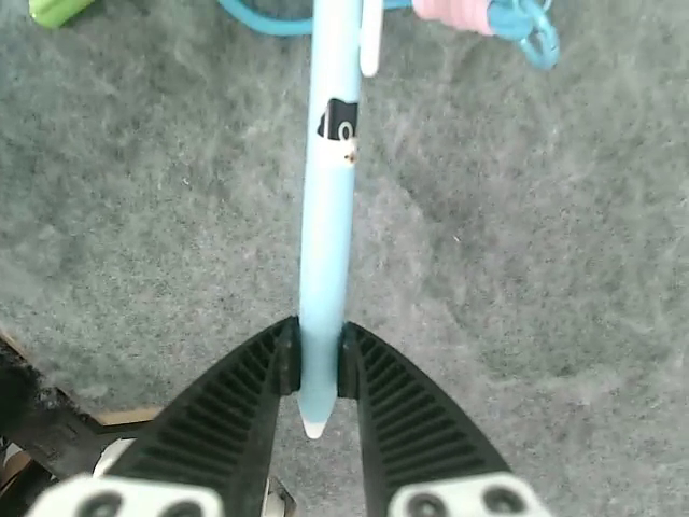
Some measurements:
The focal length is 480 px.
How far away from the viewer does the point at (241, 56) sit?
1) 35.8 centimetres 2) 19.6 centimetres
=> 2)
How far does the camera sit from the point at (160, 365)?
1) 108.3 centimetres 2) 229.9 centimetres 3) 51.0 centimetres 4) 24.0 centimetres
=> 4)
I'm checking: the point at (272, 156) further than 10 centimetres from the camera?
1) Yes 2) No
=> 1)
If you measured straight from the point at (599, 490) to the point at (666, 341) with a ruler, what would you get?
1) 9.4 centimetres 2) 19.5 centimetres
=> 1)
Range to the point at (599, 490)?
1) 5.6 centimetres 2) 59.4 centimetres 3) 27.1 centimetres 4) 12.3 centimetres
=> 3)
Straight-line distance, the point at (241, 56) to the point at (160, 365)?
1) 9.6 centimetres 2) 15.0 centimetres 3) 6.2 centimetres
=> 2)
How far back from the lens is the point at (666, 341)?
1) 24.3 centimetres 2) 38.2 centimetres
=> 1)
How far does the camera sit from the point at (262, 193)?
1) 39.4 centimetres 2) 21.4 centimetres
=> 2)
